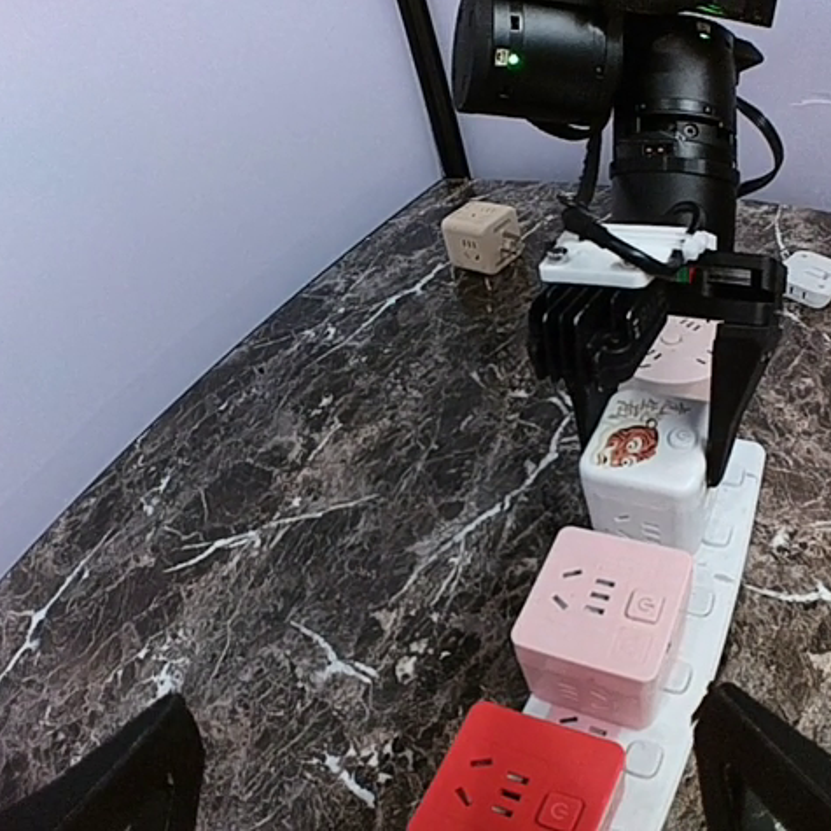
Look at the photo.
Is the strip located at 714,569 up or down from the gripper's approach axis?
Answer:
Down.
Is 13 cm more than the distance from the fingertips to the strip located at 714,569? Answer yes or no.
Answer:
No.
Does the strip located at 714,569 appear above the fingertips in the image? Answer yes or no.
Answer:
Yes.
